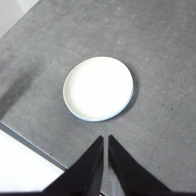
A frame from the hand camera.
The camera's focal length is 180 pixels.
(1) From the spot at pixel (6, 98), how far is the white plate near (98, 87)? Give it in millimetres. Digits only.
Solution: 320
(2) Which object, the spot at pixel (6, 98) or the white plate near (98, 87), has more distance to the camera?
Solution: spot at pixel (6, 98)
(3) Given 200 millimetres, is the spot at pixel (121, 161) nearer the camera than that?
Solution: Yes.
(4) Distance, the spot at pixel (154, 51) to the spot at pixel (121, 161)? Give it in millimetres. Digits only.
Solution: 535
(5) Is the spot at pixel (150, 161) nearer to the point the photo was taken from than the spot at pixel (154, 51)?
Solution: Yes.
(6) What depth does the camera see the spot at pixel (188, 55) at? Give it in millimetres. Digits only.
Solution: 526
